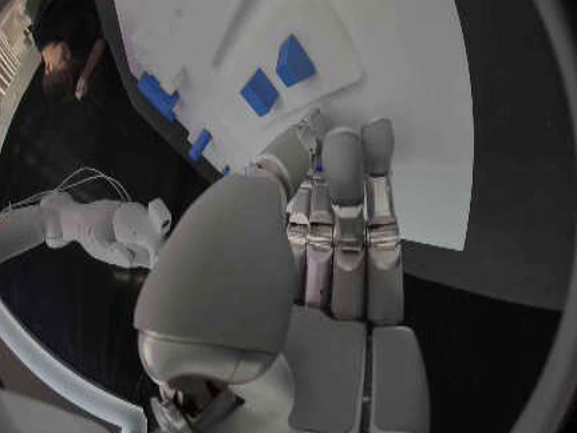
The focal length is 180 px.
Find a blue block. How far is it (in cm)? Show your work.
Location: (293, 63)
Edges: (281, 47), (302, 79)
Apparent size = √((302 - 281)² + (79 - 47)²) = 38 px
Actual size ≈ 1.8 cm
Depth = focal length · actual size / apparent size = 180 · 1.8 / 38 = 8.5 cm
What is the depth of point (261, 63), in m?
0.110
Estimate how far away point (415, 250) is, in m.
0.189
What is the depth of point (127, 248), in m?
0.299
